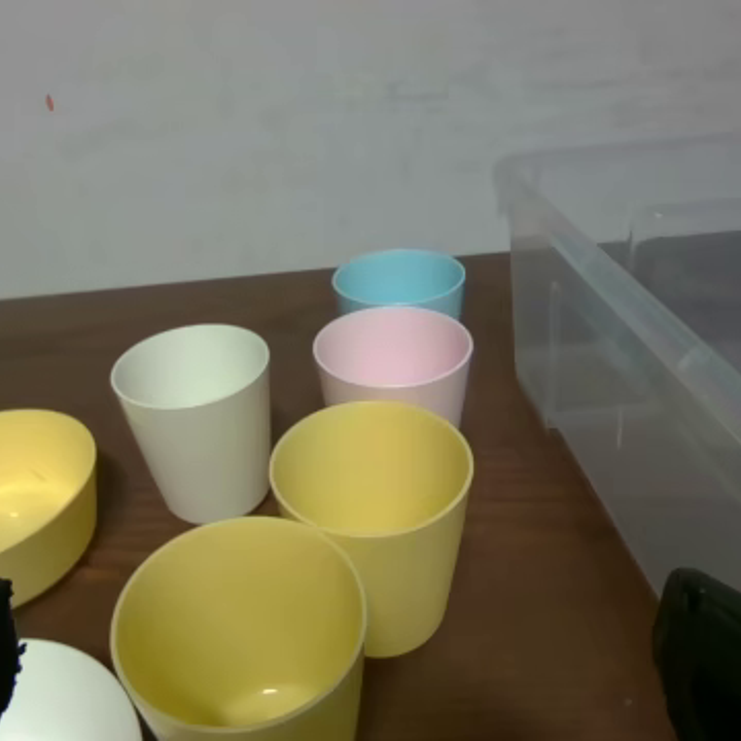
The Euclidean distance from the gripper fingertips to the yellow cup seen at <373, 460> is 19.9 centimetres.
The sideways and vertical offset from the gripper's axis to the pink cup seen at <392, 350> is 3.7 centimetres to the right and 7.4 centimetres down.
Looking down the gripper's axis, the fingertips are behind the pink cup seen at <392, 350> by 25.4 centimetres.
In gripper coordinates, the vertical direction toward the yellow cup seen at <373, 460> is down.
